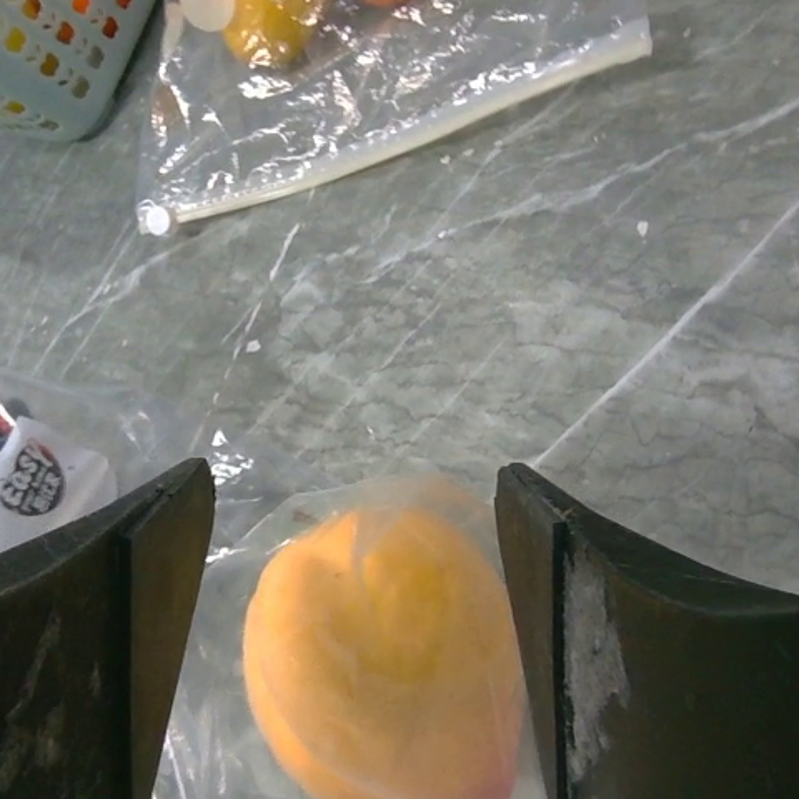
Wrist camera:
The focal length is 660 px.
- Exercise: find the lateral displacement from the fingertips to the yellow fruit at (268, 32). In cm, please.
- 5.0 centimeters left, roughly.
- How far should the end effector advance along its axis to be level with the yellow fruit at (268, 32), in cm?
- The yellow fruit at (268, 32): 24.8 centimeters.
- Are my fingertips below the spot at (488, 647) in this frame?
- No.
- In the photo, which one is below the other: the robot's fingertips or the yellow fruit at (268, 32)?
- The robot's fingertips appear below the yellow fruit at (268, 32) in the photo.
